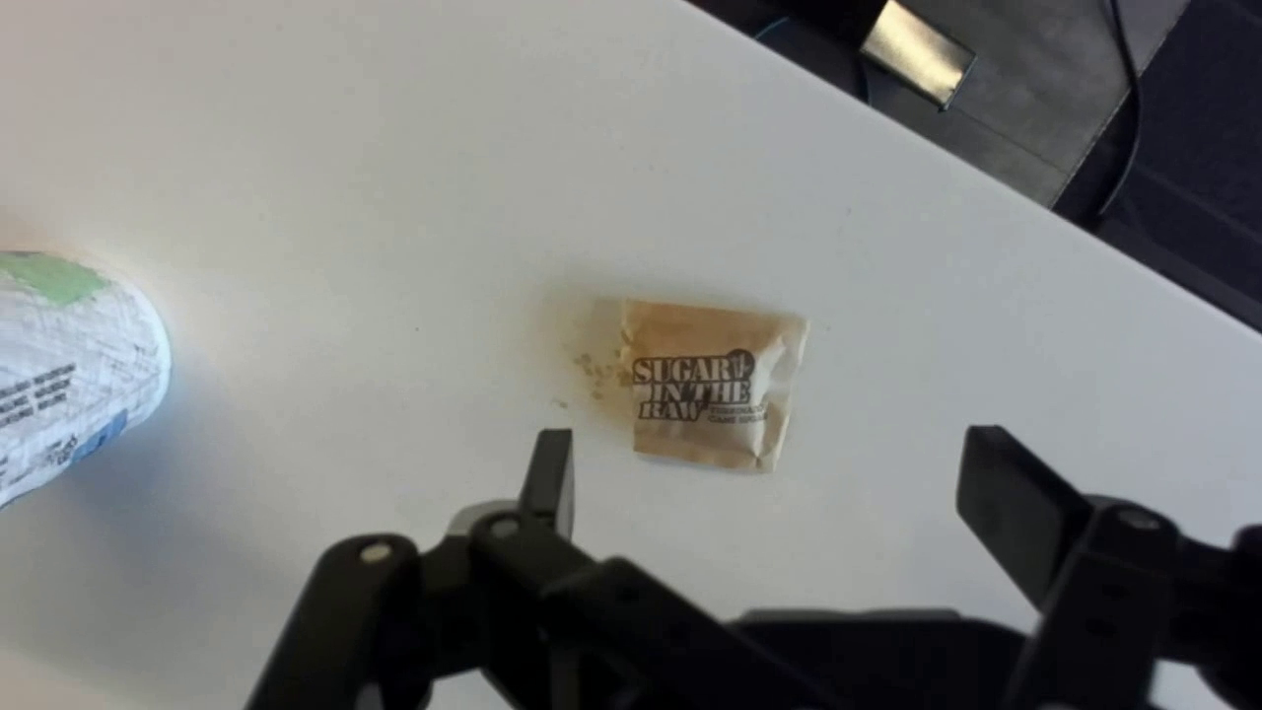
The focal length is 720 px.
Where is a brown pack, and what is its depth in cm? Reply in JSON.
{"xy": [712, 384], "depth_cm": 20.9}
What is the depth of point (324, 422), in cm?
23.2
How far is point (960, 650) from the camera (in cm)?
9.0
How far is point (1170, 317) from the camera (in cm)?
20.8
